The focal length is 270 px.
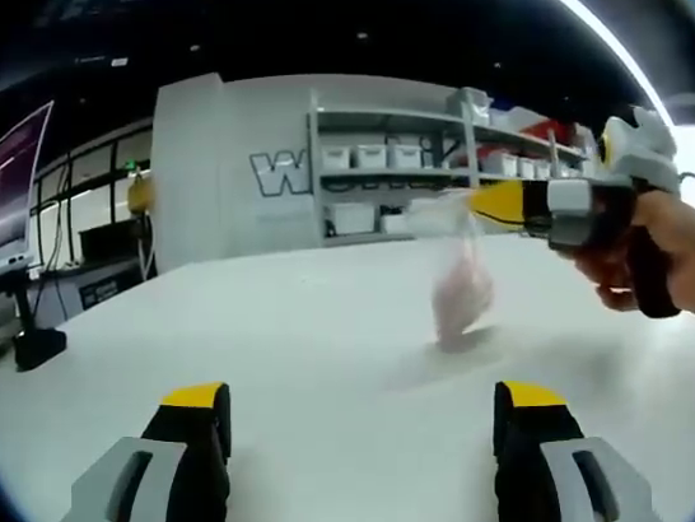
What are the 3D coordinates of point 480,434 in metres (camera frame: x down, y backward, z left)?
(0.090, -0.107, -0.068)

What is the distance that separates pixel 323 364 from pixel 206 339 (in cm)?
14.6

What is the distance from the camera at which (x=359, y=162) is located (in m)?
2.284

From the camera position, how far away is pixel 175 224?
2.220m

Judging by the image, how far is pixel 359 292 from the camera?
0.398m

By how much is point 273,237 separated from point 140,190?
4.685 feet

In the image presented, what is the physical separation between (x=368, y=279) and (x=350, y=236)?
6.069 ft

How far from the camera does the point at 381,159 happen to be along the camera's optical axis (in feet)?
7.590

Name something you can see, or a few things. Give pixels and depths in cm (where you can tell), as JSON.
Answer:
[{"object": "broad white counter", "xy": [280, 345], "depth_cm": 24.2}, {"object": "monitor", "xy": [7, 186]}, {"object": "resealable bag", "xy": [461, 288]}]

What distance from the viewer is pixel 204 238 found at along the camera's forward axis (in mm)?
2354

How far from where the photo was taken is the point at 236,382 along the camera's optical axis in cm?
17.9

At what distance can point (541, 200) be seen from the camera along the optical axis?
5.49 inches

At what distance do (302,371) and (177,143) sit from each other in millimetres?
2839

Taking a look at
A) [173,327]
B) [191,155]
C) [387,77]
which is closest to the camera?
[173,327]

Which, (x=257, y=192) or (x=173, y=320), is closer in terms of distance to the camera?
(x=173, y=320)

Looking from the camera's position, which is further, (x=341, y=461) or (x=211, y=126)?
(x=211, y=126)

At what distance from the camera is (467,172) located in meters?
2.365

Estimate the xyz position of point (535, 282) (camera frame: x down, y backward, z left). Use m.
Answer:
(0.031, -0.350, -0.293)
